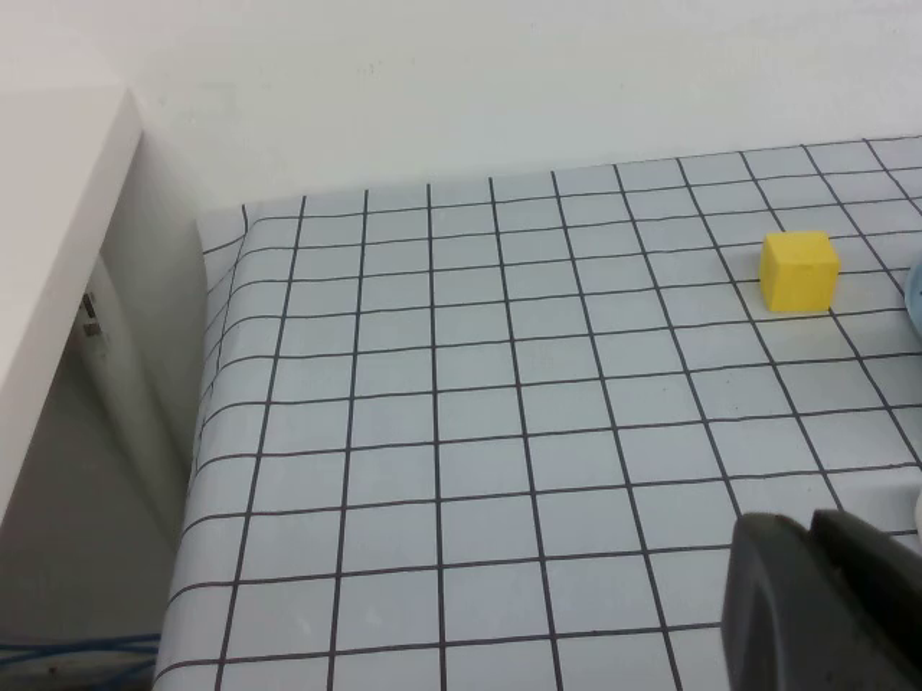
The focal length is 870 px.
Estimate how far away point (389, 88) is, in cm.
65.8
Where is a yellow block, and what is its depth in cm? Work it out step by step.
Position in the image: (798, 269)
Edge pixels: (800, 232), (800, 311)
Size in the image = 311 - 232 = 79 px
Physical size ≈ 5.0 cm
Depth = focal length * physical size / size in the image = 870 * 5.0 / 79 = 55.1 cm
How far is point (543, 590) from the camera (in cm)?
41.1
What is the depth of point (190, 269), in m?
0.743
